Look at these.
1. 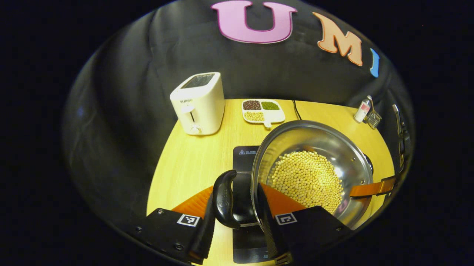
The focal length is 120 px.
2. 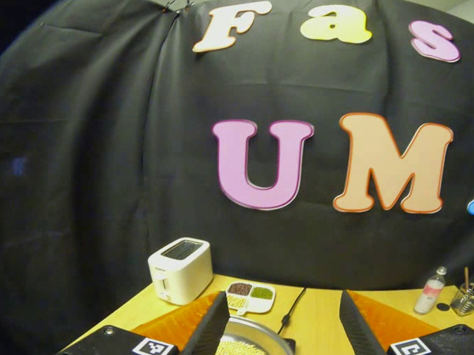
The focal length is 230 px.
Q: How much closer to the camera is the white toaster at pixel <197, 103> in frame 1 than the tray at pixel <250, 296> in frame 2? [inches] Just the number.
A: 12.6
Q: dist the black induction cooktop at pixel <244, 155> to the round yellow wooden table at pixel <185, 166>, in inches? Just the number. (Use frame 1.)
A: 6.3
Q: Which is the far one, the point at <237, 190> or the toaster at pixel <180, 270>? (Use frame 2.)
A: point at <237, 190>
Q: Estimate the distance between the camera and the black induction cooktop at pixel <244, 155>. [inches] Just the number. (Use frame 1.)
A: 9.7
